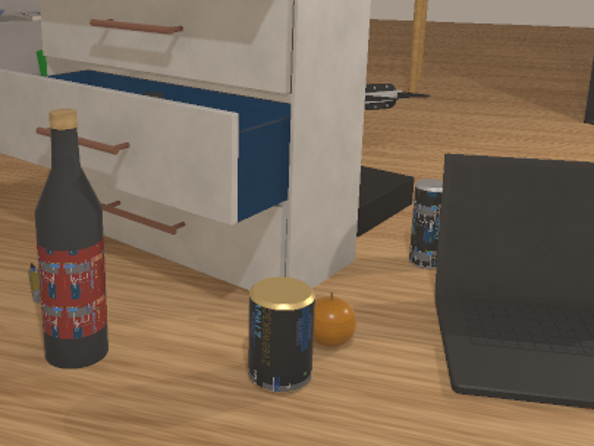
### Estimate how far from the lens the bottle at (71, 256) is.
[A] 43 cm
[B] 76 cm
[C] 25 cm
B

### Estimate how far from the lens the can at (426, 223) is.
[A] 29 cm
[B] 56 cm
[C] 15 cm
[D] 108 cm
D

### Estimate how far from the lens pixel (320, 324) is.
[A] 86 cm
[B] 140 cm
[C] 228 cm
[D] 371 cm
A

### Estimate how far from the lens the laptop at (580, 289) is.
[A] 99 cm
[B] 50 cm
A

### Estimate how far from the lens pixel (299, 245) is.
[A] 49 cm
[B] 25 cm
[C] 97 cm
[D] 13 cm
C

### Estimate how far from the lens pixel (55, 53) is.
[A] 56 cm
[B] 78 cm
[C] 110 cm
C

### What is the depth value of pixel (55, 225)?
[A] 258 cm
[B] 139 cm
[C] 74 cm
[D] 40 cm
C

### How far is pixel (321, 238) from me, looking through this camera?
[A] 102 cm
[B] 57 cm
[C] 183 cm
A

